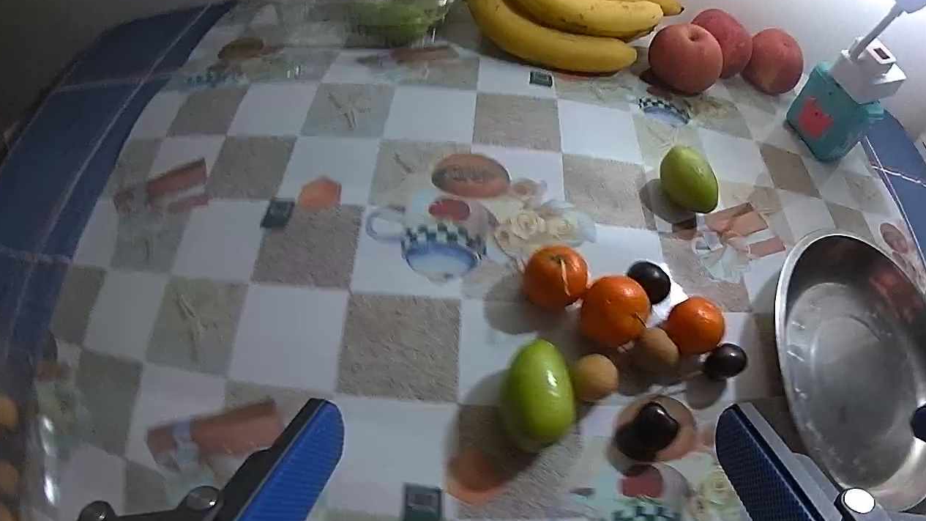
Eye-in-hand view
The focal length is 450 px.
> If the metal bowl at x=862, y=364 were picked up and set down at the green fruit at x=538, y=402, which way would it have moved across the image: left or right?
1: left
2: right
1: left
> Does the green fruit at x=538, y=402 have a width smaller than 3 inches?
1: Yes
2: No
1: Yes
